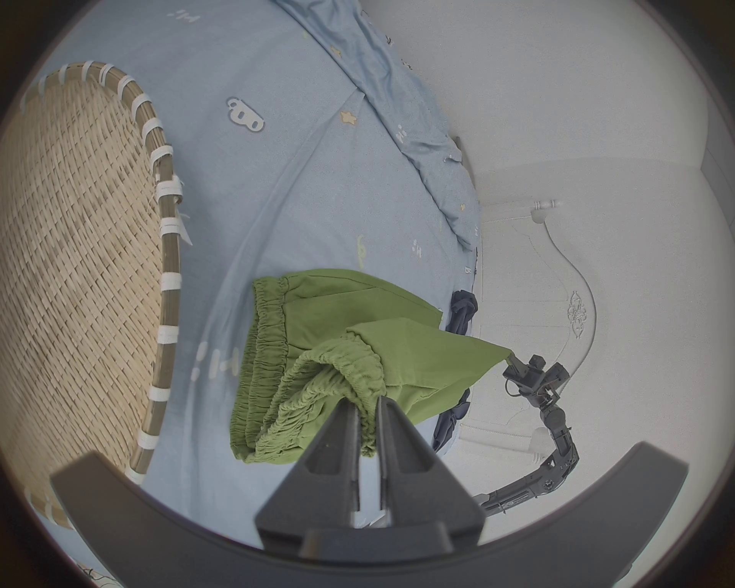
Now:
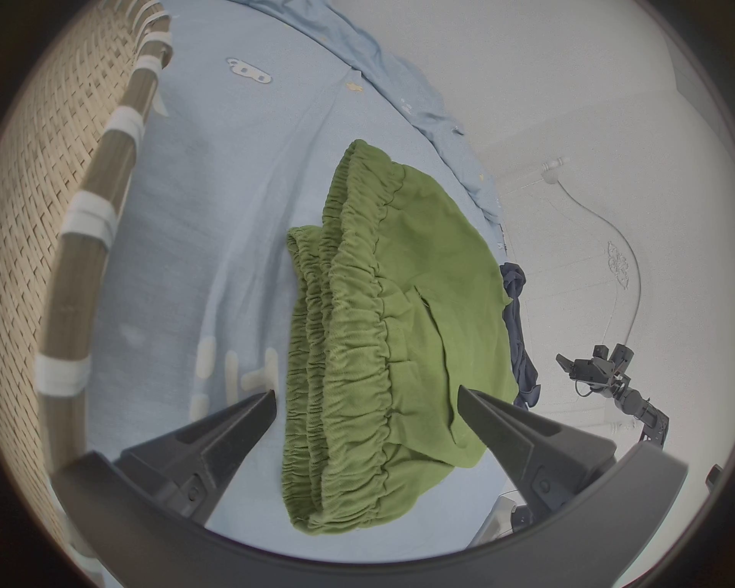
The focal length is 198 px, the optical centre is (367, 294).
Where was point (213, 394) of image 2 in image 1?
[203, 369]
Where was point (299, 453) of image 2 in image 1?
[243, 406]
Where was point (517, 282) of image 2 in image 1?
[468, 309]
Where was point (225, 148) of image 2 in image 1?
[217, 215]
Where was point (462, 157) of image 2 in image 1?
[446, 187]
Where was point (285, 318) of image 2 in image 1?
[246, 333]
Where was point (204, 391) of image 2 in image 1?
[199, 367]
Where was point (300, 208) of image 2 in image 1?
[265, 259]
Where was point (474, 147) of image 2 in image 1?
[476, 167]
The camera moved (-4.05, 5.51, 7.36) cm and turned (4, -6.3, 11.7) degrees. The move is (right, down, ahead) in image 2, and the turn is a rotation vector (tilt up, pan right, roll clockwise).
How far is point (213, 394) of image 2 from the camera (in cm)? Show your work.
Same point in image 1: (203, 369)
Lens distortion: too large to triangulate
Depth ~ 6.5 cm
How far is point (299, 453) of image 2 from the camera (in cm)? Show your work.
Same point in image 1: (243, 406)
Lens distortion: too large to triangulate
Depth ~ 7.7 cm
